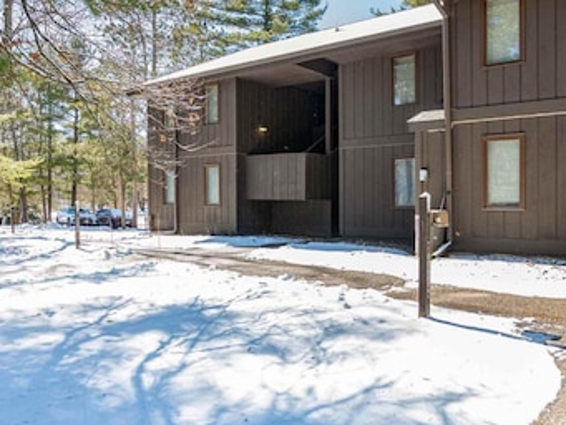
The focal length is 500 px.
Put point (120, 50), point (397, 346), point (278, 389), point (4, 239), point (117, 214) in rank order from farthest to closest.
point (117, 214) → point (4, 239) → point (120, 50) → point (397, 346) → point (278, 389)

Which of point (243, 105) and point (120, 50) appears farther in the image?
point (243, 105)

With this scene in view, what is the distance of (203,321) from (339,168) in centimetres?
884

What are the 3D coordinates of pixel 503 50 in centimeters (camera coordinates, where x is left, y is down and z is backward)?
(-392, -287, -860)

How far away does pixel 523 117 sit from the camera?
8.34 meters

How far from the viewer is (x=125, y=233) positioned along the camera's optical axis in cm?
1840

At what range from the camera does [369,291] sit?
6.17 metres

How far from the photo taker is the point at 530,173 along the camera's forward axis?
836 centimetres

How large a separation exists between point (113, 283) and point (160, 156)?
406 inches

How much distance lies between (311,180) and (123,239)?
5.60 m

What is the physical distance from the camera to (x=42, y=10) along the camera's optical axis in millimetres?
5775

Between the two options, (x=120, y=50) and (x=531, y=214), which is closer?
(x=120, y=50)

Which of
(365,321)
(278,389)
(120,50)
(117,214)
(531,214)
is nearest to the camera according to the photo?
(278,389)

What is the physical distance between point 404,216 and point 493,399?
356 inches

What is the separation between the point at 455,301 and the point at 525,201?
385cm

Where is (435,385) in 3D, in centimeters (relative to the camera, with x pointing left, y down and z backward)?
(-99, 112, -319)

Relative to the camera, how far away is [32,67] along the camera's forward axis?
6425 millimetres

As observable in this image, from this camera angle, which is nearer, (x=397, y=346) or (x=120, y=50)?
(x=397, y=346)

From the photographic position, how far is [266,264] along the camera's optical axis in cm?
881

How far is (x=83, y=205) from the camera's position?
1824 inches

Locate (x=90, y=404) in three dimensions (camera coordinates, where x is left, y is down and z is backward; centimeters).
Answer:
(114, 115, -315)

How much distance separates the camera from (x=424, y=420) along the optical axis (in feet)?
9.03

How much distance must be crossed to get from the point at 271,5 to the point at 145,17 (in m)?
20.5
